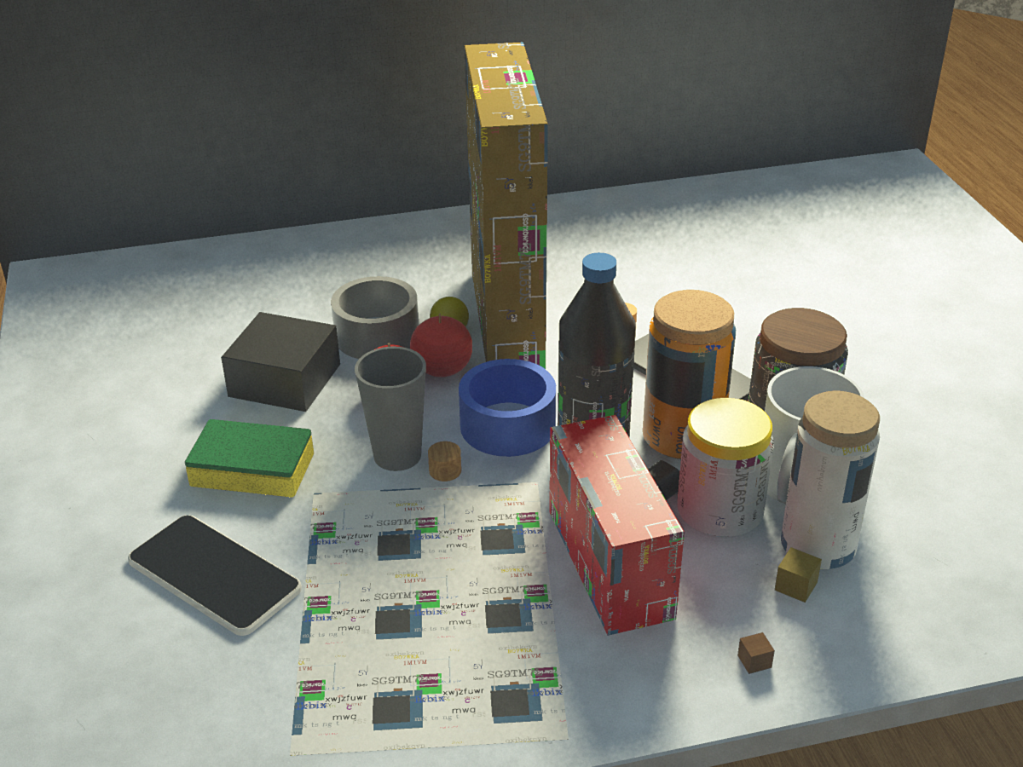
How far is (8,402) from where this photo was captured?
132.1 cm

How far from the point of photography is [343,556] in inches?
44.70

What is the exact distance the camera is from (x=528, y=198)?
4.048ft

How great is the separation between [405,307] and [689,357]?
13.76 inches

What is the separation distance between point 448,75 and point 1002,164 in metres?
2.017

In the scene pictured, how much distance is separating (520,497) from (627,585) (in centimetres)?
19.6

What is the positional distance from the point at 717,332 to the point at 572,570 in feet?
0.814

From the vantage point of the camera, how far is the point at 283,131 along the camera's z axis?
5.024 feet

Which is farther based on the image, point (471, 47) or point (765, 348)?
point (471, 47)

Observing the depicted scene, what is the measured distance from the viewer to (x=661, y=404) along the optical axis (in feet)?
3.952

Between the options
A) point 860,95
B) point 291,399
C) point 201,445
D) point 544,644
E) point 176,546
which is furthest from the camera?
point 860,95

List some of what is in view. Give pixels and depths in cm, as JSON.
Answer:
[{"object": "cup", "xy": [393, 404], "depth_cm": 117.1}, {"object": "sponge", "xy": [250, 458], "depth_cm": 119.8}]

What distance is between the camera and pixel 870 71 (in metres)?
1.674

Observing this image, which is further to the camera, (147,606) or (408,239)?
(408,239)

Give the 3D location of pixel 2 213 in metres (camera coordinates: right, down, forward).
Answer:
(-0.596, -0.199, 1.508)

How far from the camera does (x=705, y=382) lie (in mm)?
1177

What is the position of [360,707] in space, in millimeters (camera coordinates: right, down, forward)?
(-118, 252, 1001)

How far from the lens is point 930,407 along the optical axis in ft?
4.262
